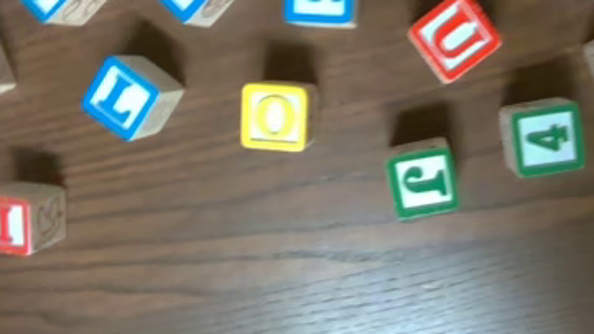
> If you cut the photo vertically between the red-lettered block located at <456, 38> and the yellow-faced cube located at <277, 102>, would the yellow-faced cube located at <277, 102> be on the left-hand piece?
Yes
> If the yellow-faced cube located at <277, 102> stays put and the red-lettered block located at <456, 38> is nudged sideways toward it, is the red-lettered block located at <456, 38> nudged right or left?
Left
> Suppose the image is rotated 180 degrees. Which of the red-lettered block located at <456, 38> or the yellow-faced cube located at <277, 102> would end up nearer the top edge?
The yellow-faced cube
